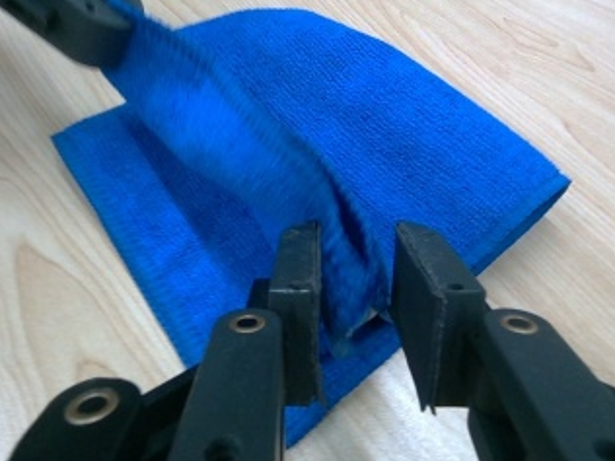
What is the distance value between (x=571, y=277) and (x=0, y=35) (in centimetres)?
30.9

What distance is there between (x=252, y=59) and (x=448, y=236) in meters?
0.115

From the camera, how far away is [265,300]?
0.274 feet

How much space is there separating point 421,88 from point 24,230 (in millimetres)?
168

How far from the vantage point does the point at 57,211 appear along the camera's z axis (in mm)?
173

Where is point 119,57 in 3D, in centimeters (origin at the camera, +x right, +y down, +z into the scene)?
(-6.1, -5.6, 13.8)

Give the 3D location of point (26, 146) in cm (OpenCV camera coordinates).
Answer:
(-12.6, -3.8, 19.2)

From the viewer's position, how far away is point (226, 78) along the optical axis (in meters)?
0.113

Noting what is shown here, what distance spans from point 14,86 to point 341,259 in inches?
8.28

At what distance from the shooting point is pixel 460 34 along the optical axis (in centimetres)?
24.2

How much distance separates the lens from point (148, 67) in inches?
5.35

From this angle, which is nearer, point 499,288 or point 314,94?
point 499,288

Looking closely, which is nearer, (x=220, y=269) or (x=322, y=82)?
(x=220, y=269)

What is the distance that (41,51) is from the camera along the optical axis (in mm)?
231

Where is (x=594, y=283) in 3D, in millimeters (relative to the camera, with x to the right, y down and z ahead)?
(109, 20, 156)

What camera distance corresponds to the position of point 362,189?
15.4 centimetres

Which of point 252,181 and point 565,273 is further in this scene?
point 565,273

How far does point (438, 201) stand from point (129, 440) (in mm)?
120

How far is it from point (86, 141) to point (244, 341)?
14.7cm

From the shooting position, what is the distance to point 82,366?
13.9 centimetres

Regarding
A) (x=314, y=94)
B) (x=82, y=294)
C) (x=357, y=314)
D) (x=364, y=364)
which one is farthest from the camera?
(x=314, y=94)

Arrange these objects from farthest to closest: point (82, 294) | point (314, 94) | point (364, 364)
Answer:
point (314, 94), point (82, 294), point (364, 364)

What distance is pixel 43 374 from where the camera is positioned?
138 millimetres
